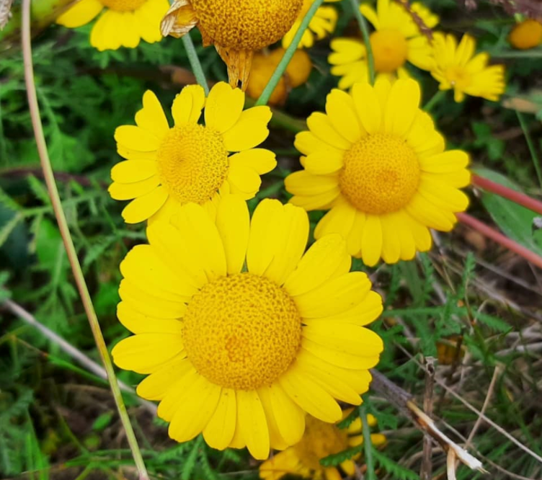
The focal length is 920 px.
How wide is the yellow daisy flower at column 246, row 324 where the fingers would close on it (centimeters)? 4 cm.
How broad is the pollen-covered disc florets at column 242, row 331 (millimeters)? 15 mm.
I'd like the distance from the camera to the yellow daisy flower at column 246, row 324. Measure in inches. 5 in.
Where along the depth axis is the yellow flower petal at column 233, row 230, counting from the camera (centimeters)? 12 cm.
